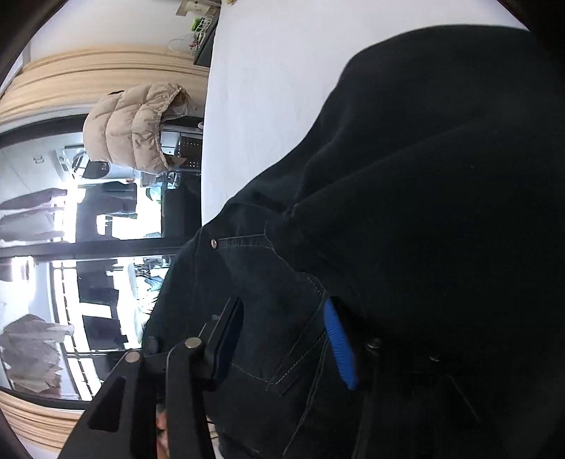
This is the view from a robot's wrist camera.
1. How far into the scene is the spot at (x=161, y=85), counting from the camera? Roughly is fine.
About 35 in from the camera.
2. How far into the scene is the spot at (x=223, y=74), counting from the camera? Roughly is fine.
About 12 in from the camera.
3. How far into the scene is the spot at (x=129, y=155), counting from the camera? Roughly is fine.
About 37 in from the camera.
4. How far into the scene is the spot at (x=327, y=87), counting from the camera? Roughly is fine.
About 5 in from the camera.
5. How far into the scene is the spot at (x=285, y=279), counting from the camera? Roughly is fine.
About 6 in from the camera.
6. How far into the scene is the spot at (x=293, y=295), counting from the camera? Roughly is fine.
About 6 in from the camera.
